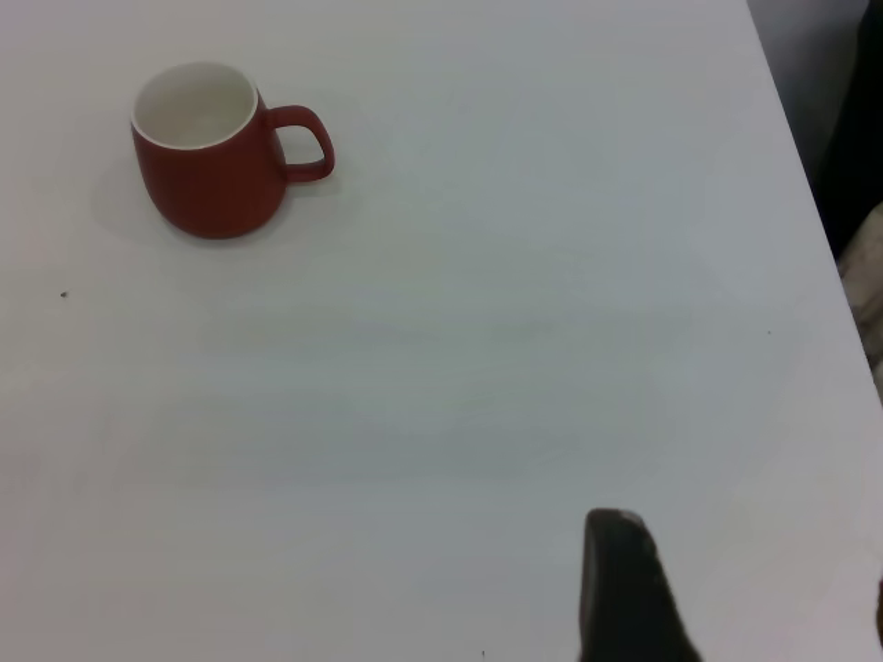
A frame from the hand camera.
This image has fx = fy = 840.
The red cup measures 9.0 cm across.
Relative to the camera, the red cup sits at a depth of 49.7 cm.
